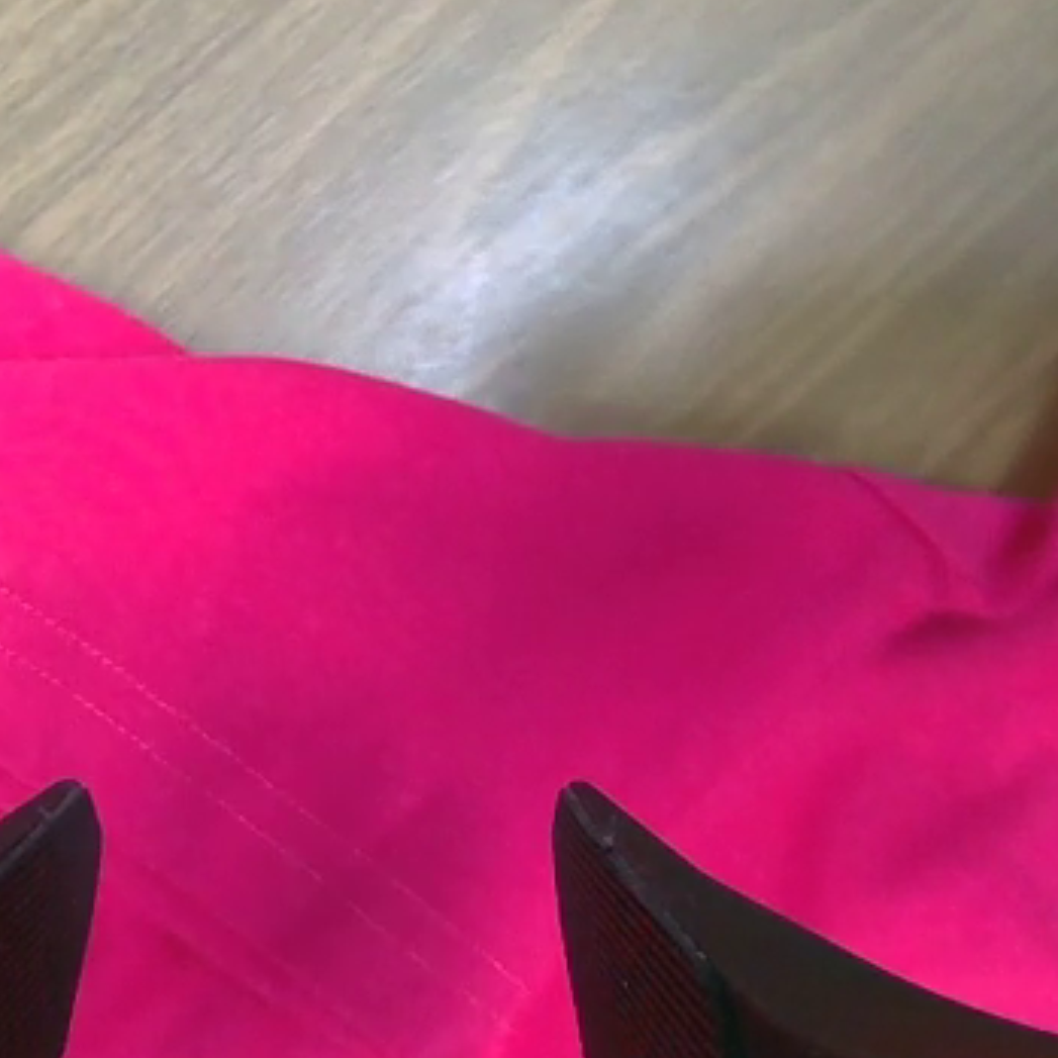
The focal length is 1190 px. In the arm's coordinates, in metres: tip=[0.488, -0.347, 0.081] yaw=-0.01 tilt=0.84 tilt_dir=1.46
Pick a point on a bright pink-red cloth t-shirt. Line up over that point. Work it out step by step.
Bright pink-red cloth t-shirt: at (322, 619)
Going straight down, the gripper lands at: (299, 760)
Error right in the image ≈ 0.004 m
Error up in the image ≈ 0.023 m
Image right, in the arm's axes = (cos(yaw), sin(yaw)) = (cos(-0.01), sin(-0.01)) = (1.000, -0.010)
Image up, in the arm's axes = (-sin(yaw), cos(yaw)) = (0.010, 1.000)
Move = error right × image right + error up × image up = 0.004 × (1.000, -0.010) + 0.023 × (0.010, 1.000) = (0.004, 0.023) m
Target = tip + move = (0.488, -0.347) + (0.004, 0.023) = (0.492, -0.324) m
Length of the move = √(0.004² + 0.023²) = 0.023 m
Lined up to begin with (within 0.02 m)? 0.023 ≥ 0.02, so no
